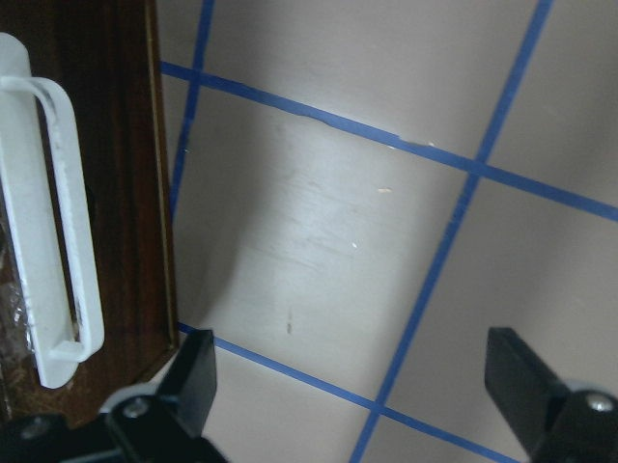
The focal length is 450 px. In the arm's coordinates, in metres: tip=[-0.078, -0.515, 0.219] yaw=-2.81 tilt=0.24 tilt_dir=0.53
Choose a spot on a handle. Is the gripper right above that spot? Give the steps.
Handle: pixel (59, 352)
Spot straight below the gripper: (398, 210)
Error right in the picture ≈ -0.187 m
Error up in the picture ≈ -0.059 m
Picture right, in the arm's axes = (cos(yaw), sin(yaw)) = (cos(-2.81), sin(-2.81)) = (-0.946, -0.326)
Picture up, in the arm's axes = (-sin(yaw), cos(yaw)) = (0.326, -0.946)
Move = error right × picture right + error up × picture up = -0.187 × (-0.946, -0.326) + (-0.059) × (0.326, -0.946) = (0.158, 0.117) m
Goal = tip + move = (-0.078, -0.515) + (0.158, 0.117) = (0.080, -0.398) m
Distance to move = √(0.158² + 0.117²) = 0.197 m
Lined up (within 0.02 m)? 0.197 ≥ 0.02, so no
